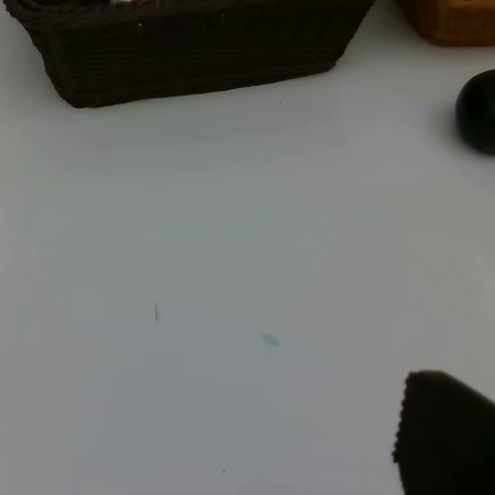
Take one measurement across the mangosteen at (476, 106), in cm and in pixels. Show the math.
Actual size ≈ 5.6 cm
Endpoints: (476, 75), (476, 150)
Apparent size = 150 − 75 = 75 px
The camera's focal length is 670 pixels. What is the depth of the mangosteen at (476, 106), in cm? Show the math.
Depth = focal length × actual size ÷ apparent size = 670 × 5.6 ÷ 75 = 50.0 cm
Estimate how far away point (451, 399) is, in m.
0.10
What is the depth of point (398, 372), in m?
0.41
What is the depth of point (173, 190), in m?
0.49
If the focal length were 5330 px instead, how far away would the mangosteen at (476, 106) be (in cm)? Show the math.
Depth = focal length × actual size ÷ apparent size = 5330 × 5.6 ÷ 75 = 398.0 cm
